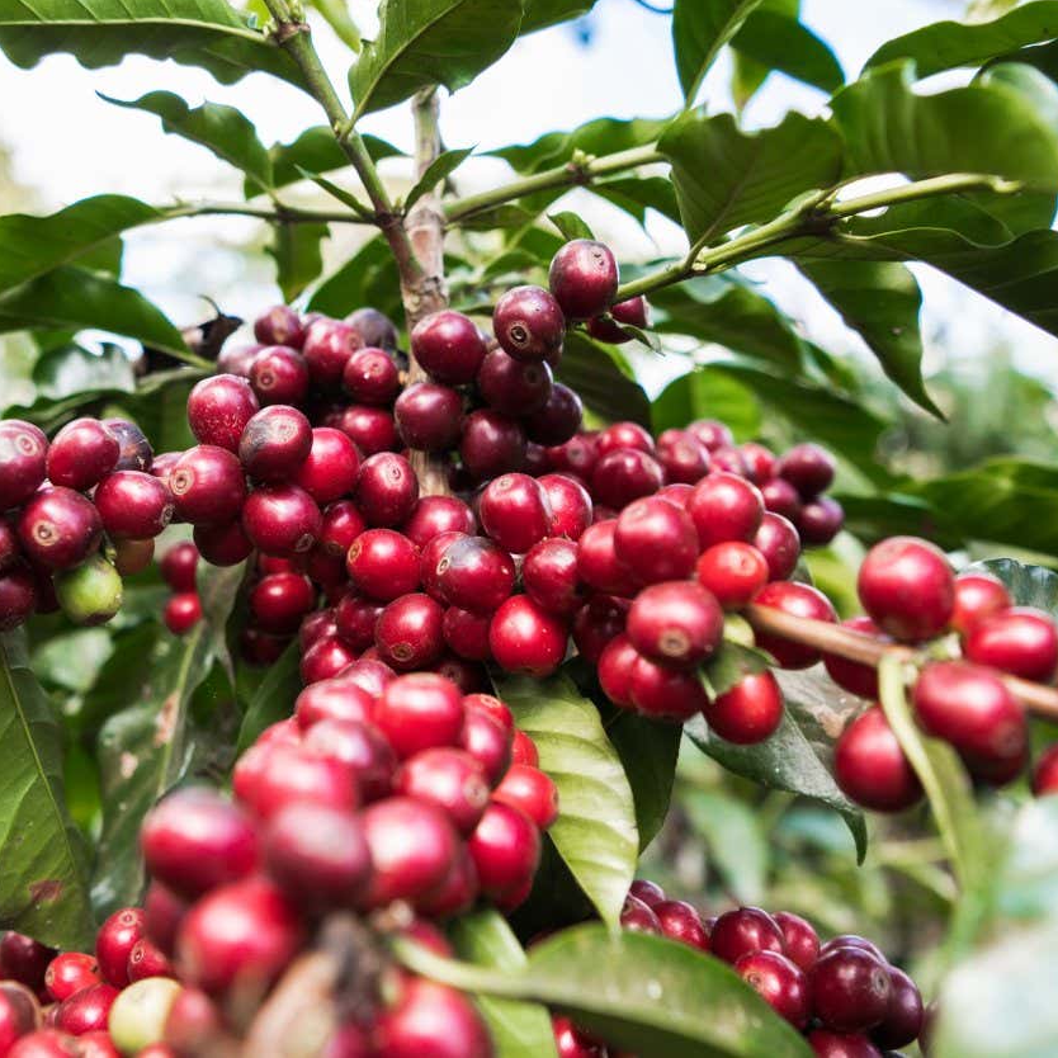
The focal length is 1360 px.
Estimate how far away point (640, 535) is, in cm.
21.2
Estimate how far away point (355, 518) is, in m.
0.271
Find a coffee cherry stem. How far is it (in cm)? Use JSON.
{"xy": [891, 650], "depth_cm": 19.7}
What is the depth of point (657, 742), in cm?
26.4
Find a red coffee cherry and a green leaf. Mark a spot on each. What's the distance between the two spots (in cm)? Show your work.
Red coffee cherry: pixel (239, 938), depth: about 15.4 cm
Green leaf: pixel (632, 995), depth: about 17.4 cm
Gap in the image plane: about 5.0 cm
Depth gap = 17.4 - 15.4 = 2.0 cm
Distance = sqrt(gap in the image plane^2 + depth gap^2) = sqrt(5.0^2 + 2.0^2) = 5.4 cm
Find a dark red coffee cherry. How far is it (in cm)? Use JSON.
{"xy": [874, 766], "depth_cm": 18.9}
